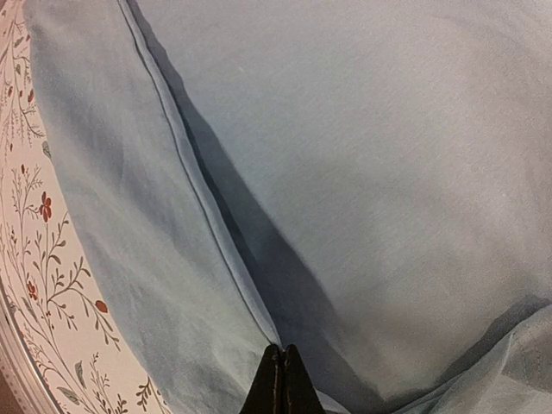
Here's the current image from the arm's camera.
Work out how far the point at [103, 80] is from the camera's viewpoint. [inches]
Approximately 5.5 in.
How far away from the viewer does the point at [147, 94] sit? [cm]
Close to 12.9 cm.
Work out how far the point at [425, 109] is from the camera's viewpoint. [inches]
I'd say 3.9 in.
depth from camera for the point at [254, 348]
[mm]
113 mm or so.
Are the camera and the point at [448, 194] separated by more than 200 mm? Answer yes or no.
No.
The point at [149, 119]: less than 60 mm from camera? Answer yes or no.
No.
